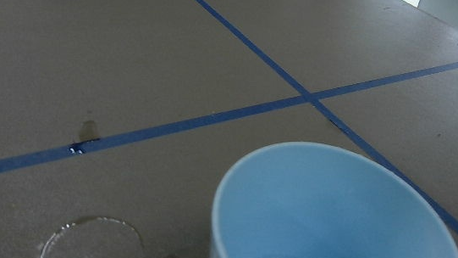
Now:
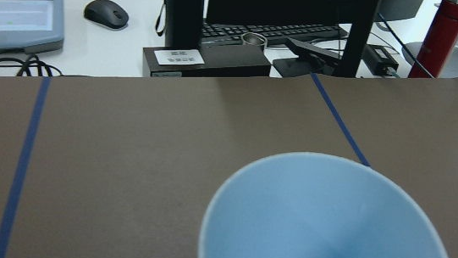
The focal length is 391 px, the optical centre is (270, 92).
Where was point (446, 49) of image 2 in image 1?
out of view
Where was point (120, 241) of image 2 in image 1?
out of view
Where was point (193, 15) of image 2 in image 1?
out of view
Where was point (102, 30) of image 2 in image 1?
out of view
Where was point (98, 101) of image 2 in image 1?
out of view
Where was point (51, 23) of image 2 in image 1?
out of view
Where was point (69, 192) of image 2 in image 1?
out of view
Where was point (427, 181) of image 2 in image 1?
[276, 19]
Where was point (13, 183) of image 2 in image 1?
out of view
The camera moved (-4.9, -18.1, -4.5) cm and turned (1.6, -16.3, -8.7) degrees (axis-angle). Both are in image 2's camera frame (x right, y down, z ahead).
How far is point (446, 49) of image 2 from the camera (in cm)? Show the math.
In image 1: out of view, so can't triangulate
Depth by eye ~ 81.8 cm
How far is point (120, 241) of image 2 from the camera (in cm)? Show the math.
In image 1: out of view, so can't triangulate
Depth by eye ~ 35.9 cm
